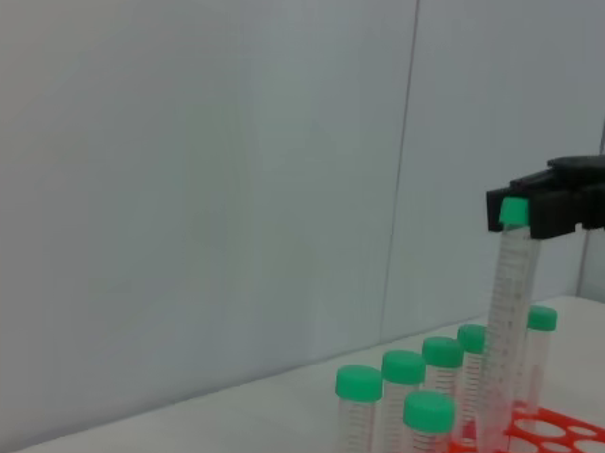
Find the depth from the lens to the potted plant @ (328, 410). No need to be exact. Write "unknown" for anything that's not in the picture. unknown
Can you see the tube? yes
